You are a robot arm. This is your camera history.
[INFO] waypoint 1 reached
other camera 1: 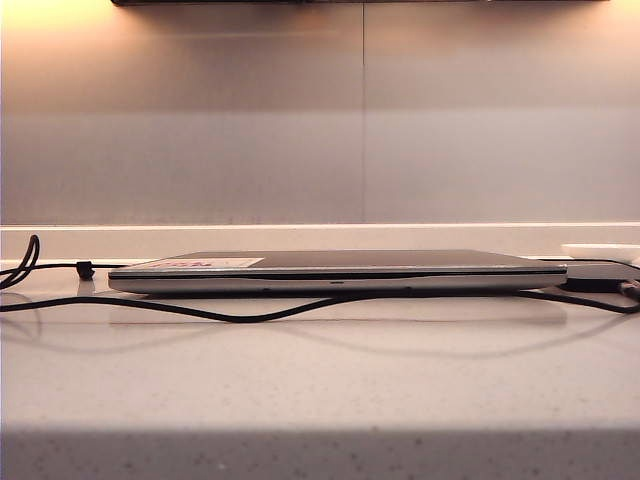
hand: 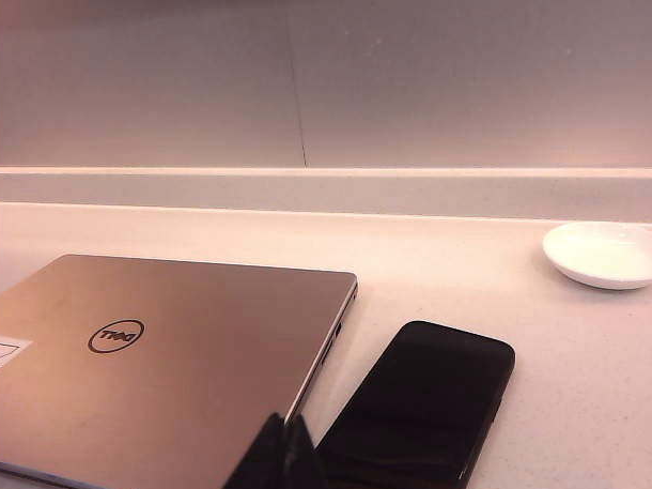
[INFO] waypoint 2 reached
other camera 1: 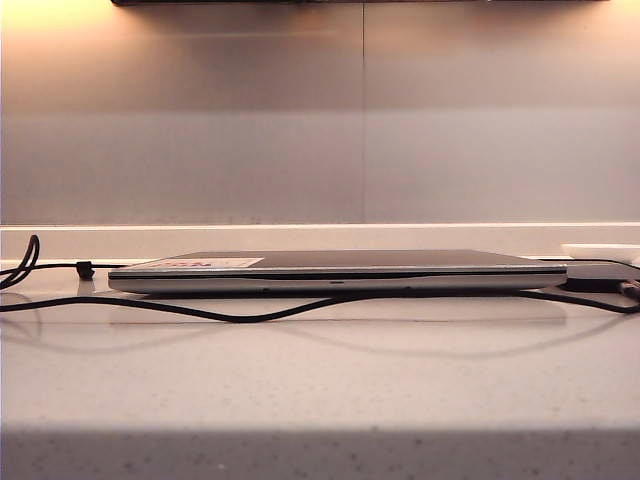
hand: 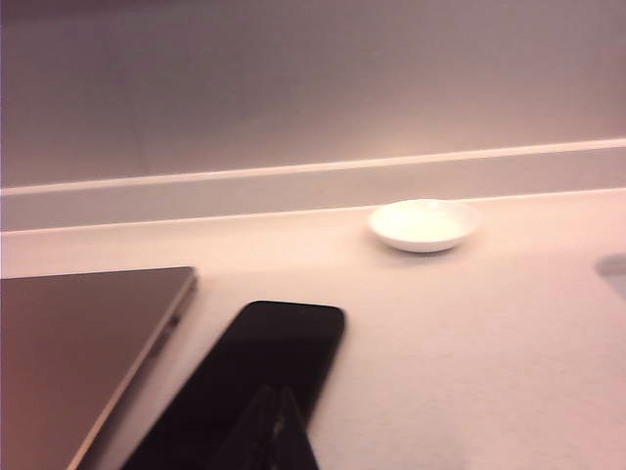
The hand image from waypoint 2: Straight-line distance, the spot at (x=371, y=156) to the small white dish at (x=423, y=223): 11.5 centimeters.
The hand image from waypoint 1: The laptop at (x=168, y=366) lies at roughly 33.5 centimeters from the camera.
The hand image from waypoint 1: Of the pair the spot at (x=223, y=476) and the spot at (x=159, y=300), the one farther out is the spot at (x=159, y=300).
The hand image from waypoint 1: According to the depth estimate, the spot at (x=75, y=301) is 43.0 centimeters from the camera.
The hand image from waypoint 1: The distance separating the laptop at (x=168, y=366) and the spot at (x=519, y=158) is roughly 39.2 centimeters.
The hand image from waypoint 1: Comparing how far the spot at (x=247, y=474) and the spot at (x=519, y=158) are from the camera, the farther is the spot at (x=519, y=158).
